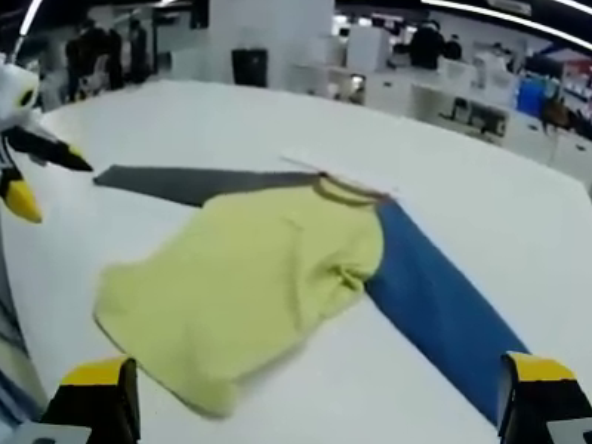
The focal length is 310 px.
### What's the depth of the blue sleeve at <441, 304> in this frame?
31.4 centimeters

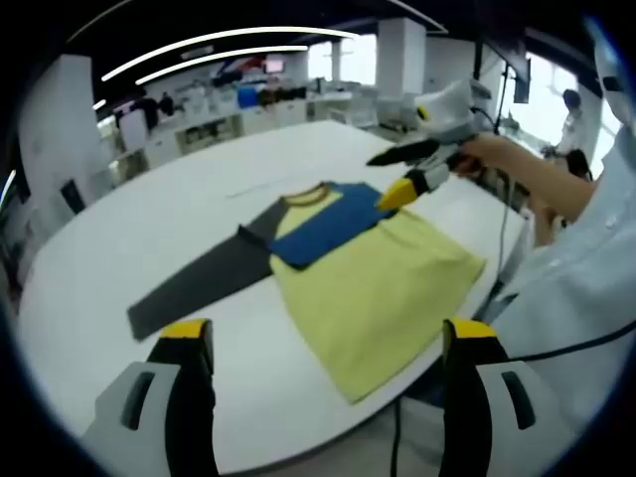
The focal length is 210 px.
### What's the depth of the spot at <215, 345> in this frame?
24.5 centimeters

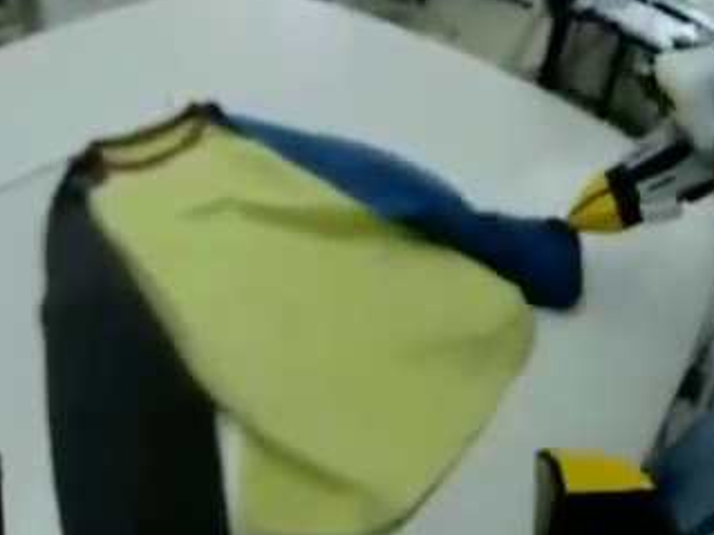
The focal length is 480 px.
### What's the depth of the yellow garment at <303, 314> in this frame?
32.3 centimeters

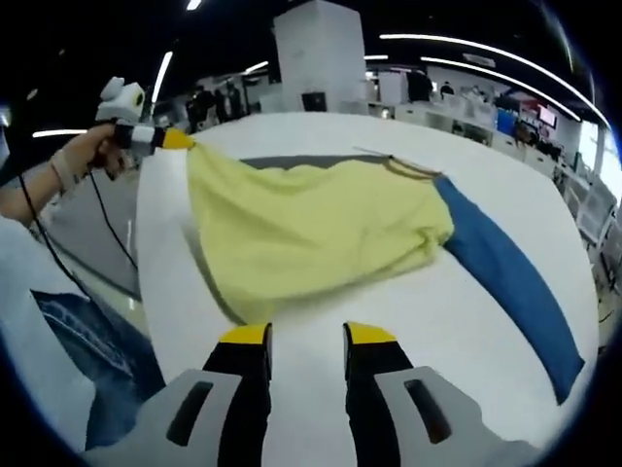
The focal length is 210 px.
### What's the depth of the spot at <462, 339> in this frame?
12.4 centimeters

